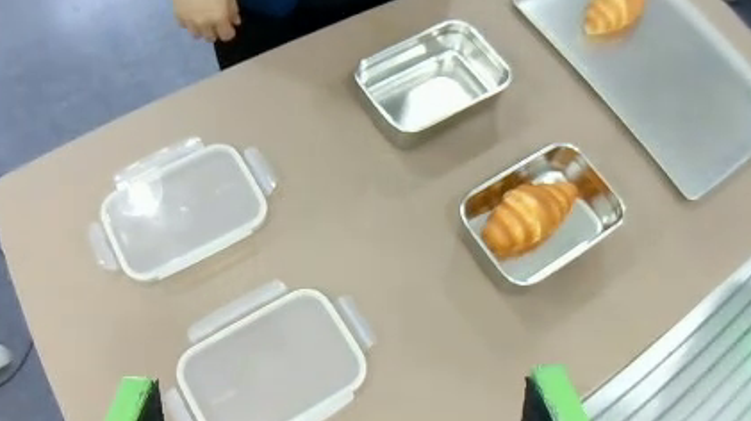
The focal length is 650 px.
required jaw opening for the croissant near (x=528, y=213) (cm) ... 7.4
